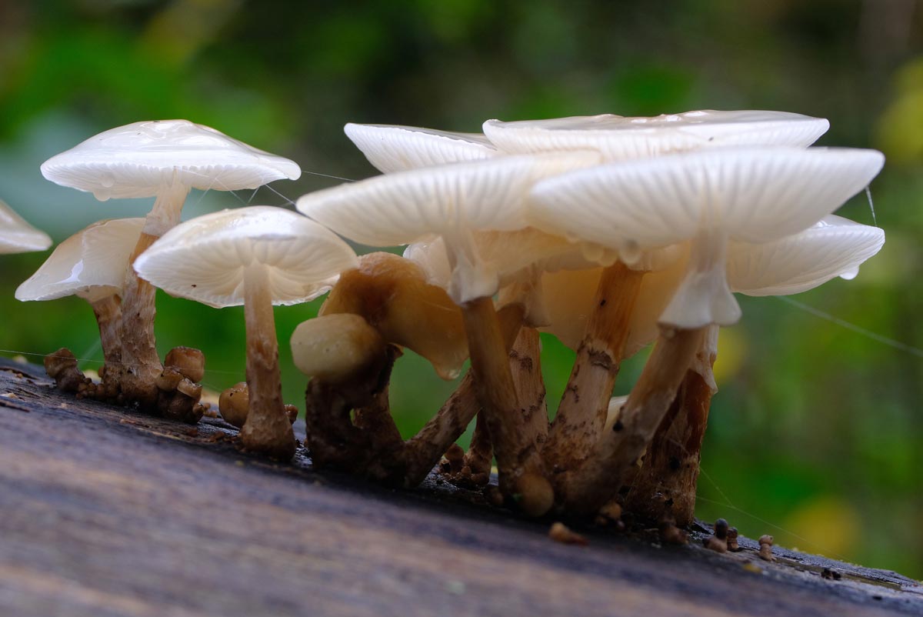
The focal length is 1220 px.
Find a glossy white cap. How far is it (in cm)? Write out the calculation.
Location: (163, 161)
Endpoints: (41, 166), (292, 161)
Apparent size = √((292 − 41)² + (166 − 161)²) = 251 px
Physical size ≈ 4.9 cm
Distance from the camera = focal length × physical size / apparent size = 1220 × 4.9 / 251 = 23.8 cm
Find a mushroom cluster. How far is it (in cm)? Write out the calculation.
Location: (469, 285)
Endpoints: (23, 298), (882, 240)
Apparent size = √((882 − 23)² + (298 − 240)²) = 861 px
Physical size ≈ 15.4 cm
Distance from the camera = focal length × physical size / apparent size = 1220 × 15.4 / 861 = 21.8 cm
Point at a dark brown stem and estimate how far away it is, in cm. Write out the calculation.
Location: (144, 305)
Endpoints: (131, 400), (164, 188)
Apparent size = √((164 − 131)² + (400 − 188)²) = 215 px
Physical size ≈ 4.4 cm
Distance from the camera = focal length × physical size / apparent size = 1220 × 4.4 / 215 = 25.0 cm
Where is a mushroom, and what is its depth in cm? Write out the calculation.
Location: (710, 227)
Endpoints: (566, 498), (757, 150)
Apparent size = √((757 − 566)² + (498 − 150)²) = 397 px
Physical size ≈ 6.3 cm
Distance from the camera = focal length × physical size / apparent size = 1220 × 6.3 / 397 = 19.4 cm
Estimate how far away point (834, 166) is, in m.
0.183
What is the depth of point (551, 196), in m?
0.189
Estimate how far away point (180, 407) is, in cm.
24.3
